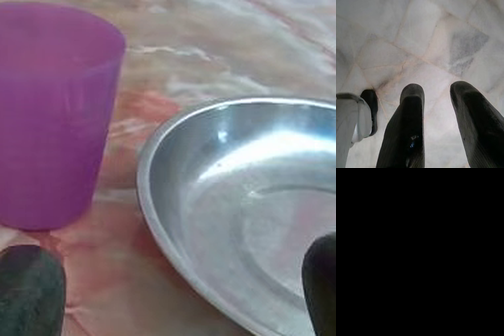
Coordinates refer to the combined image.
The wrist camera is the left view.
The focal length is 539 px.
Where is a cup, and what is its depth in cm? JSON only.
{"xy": [29, 110], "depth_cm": 19.7}
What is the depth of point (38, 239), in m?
0.24
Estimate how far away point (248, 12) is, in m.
0.53
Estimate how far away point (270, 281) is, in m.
0.24
